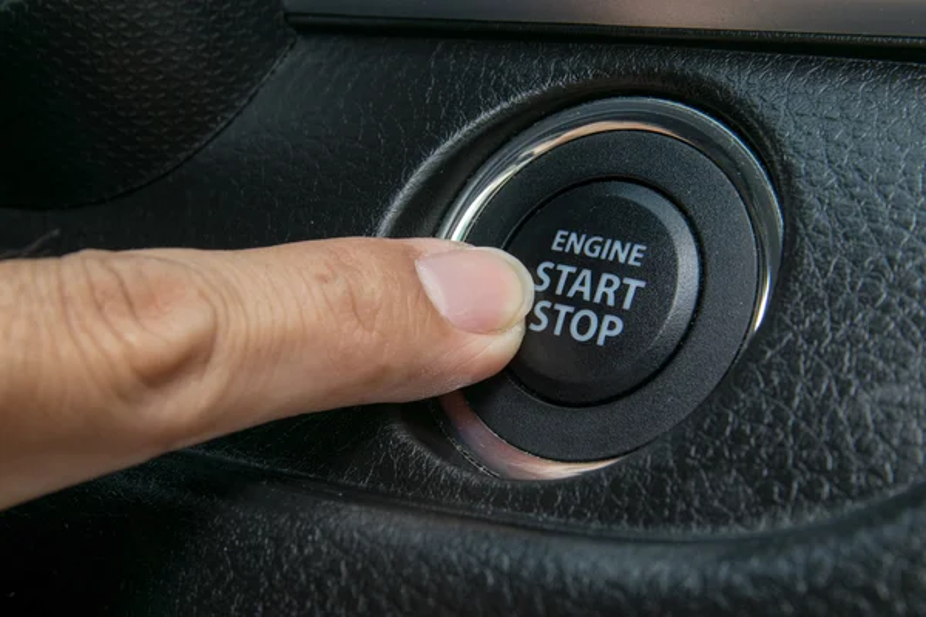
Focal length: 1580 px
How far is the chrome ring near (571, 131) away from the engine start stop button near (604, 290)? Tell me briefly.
Approximately 0.8 inches.
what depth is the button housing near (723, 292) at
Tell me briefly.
About 6.1 inches.
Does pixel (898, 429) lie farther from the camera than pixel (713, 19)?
No.
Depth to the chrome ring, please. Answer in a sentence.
The chrome ring sits about 6.7 inches away.
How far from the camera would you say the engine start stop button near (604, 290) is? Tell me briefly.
6.2 inches.
